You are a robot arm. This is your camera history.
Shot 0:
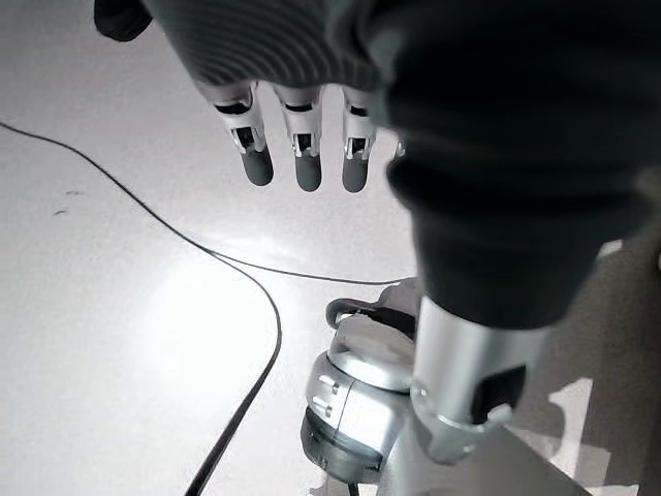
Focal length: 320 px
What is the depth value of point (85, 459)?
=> 0.662 meters
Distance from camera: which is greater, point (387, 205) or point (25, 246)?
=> Point (25, 246)
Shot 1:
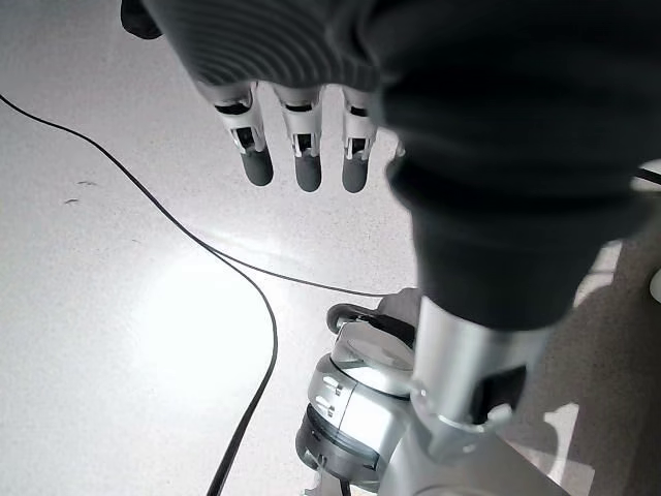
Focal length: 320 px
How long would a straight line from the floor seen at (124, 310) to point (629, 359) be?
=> 0.957 meters
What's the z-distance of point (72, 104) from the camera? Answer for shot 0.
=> 0.675 meters
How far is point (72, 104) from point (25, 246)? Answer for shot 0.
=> 0.319 meters
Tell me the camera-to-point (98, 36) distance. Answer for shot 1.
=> 0.690 meters
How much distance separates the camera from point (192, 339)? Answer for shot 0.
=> 0.622 meters
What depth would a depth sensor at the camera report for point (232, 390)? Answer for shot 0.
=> 0.608 meters
